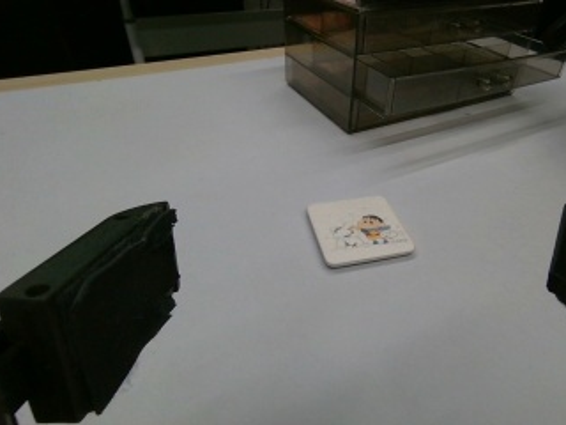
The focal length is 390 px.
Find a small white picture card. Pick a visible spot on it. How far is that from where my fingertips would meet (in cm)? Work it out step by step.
Where the fingertips would meet: at (370, 238), depth ~ 11.4 cm
Small white picture card: at (359, 231), depth ~ 24.7 cm
Ahead = object depth - fingertip depth = 24.7 - 11.4 = 13.3 cm
Right of the fingertips ~ 0.4 cm
Down from the fingertips ~ 0.4 cm
Total distance = sqrt(ahead**2 + right**2 + down**2) = sqrt(13.3**2 + 0.4**2 + 0.4**2) = 13.3 cm
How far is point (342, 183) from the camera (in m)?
0.295
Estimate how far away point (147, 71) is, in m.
0.450
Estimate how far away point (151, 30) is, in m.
1.477
